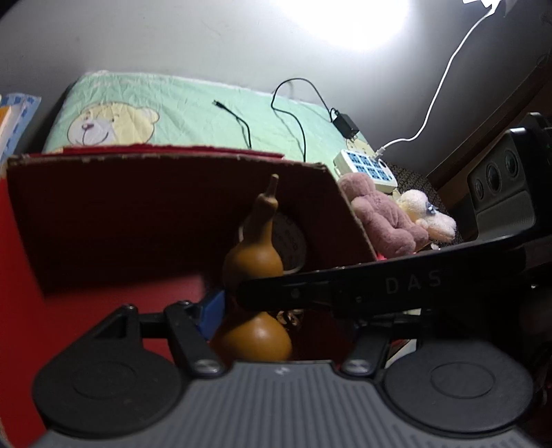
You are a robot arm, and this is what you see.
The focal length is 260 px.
Which is the more distant of the surface at (232, 128) and the surface at (294, 97)?
Answer:
The surface at (294, 97), by depth.
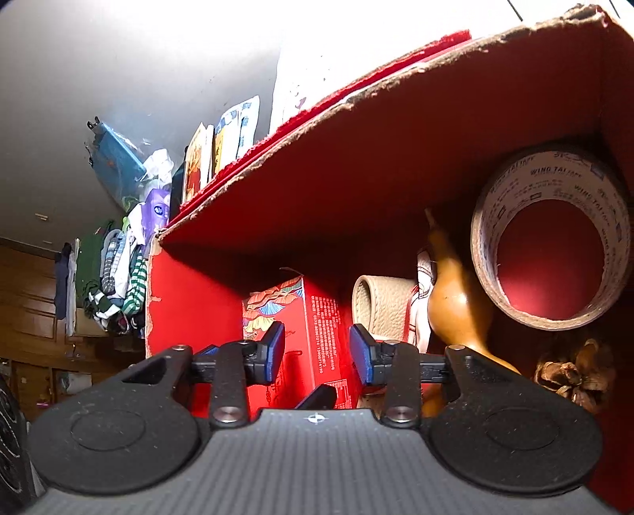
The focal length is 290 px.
Which is the more distant of the surface at (75, 262) and the surface at (252, 255)?
Answer:
The surface at (75, 262), by depth.
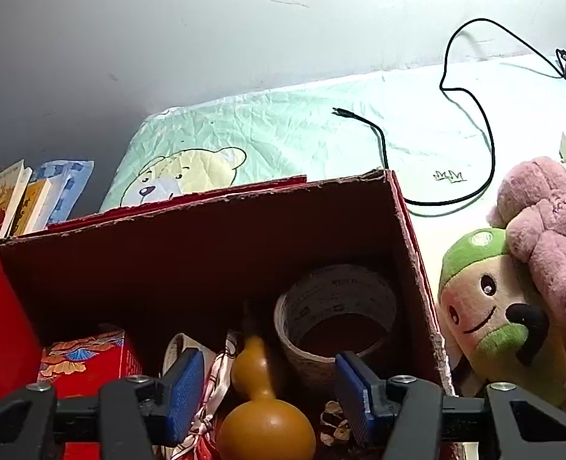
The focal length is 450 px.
Which is the more distant of the surface at (147, 14) and the surface at (452, 343)?
Answer:
The surface at (147, 14), by depth.
